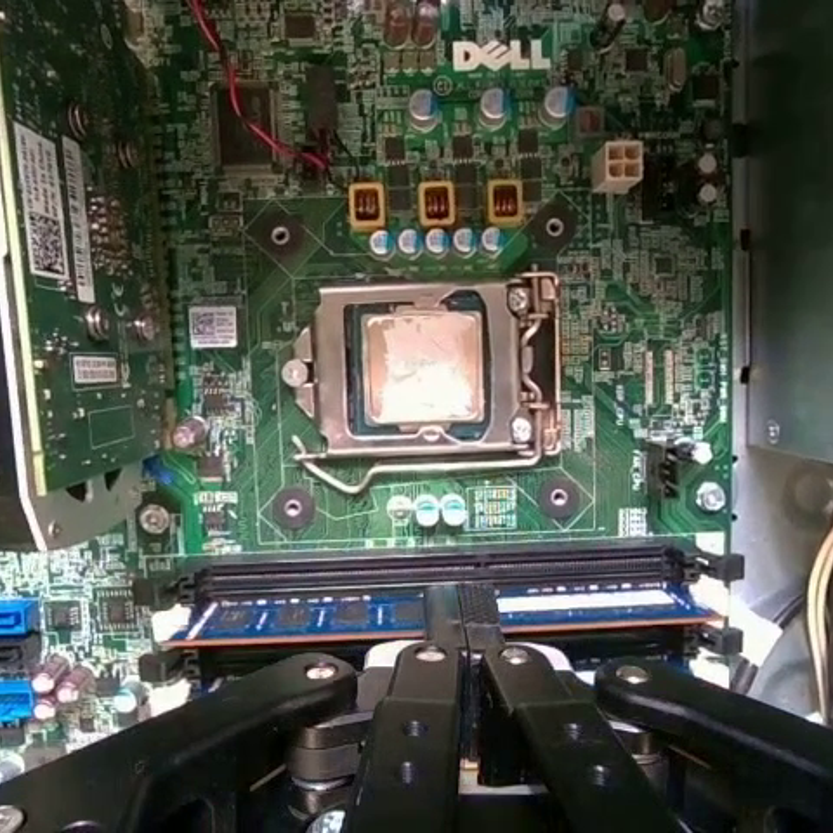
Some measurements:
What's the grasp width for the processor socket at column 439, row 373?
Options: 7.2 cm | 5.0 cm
5.0 cm

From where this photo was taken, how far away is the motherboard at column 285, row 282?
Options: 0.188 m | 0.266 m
0.188 m

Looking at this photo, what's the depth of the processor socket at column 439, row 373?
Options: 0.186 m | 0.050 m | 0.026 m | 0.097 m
0.186 m

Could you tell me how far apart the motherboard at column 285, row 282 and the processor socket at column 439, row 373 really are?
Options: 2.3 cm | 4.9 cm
4.9 cm

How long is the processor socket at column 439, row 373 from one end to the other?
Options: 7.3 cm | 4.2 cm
7.3 cm

